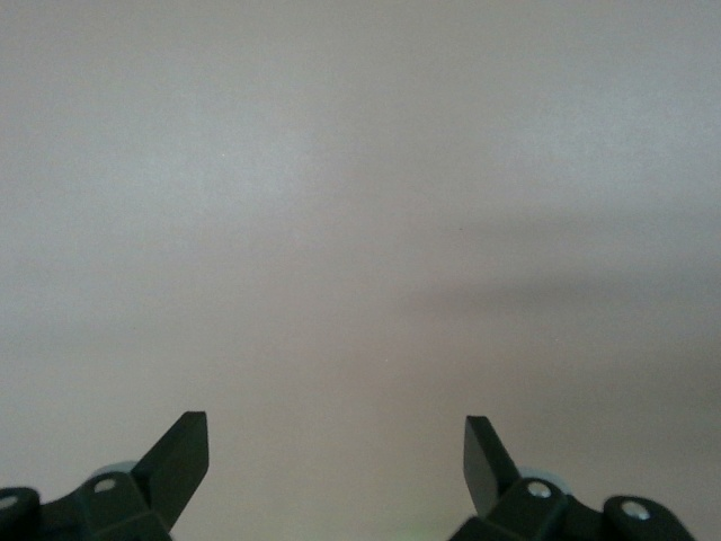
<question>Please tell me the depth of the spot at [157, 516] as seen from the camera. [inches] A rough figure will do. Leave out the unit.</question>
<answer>4</answer>
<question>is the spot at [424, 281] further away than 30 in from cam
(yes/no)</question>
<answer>No</answer>
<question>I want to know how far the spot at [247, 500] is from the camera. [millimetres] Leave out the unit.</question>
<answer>648</answer>
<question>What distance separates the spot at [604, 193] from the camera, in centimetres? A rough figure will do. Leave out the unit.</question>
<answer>56</answer>
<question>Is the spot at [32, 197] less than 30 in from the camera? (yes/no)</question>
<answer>Yes</answer>
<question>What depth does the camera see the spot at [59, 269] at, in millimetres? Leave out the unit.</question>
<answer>588</answer>
